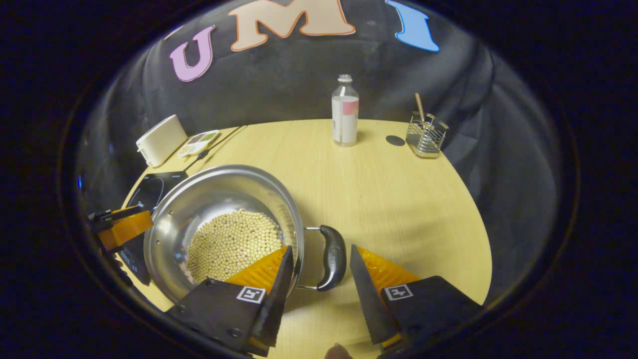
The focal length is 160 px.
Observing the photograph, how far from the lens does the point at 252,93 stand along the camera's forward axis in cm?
42.6

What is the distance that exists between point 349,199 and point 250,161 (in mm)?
267

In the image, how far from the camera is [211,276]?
0.17 meters

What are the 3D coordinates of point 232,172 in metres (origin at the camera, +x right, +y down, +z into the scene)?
(-0.131, -0.018, 0.215)

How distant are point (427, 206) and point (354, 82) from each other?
42.9 centimetres

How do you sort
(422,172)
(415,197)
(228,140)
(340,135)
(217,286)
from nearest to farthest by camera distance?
1. (217,286)
2. (415,197)
3. (422,172)
4. (340,135)
5. (228,140)

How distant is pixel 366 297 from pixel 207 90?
72.5 centimetres

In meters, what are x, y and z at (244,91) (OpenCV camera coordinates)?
(-0.252, -0.353, 0.415)

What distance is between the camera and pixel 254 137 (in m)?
0.46

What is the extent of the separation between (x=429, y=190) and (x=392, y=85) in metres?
0.37

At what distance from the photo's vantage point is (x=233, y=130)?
1.710ft

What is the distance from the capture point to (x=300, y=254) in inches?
5.27

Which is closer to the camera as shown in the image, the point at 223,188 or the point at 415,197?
the point at 223,188

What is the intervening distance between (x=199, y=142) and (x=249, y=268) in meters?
0.58

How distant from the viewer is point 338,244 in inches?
5.70

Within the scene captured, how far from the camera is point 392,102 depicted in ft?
1.39

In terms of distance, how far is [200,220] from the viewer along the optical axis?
232 mm

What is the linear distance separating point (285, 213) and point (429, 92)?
0.58m

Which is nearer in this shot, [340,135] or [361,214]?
[361,214]

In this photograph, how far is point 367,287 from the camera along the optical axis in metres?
0.08

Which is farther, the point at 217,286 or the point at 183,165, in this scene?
the point at 183,165

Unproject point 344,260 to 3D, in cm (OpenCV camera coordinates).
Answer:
(2.4, 8.3, 13.4)

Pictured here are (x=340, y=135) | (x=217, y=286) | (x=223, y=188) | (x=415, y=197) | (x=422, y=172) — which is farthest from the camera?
(x=340, y=135)
